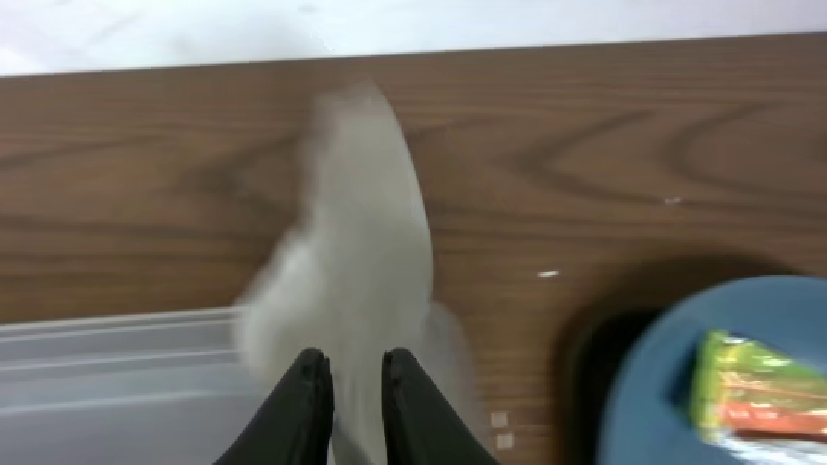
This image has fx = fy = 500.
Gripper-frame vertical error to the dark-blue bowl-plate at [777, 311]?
0.069 m down
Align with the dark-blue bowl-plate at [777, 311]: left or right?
right
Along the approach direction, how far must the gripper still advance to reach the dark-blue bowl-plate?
0.105 m
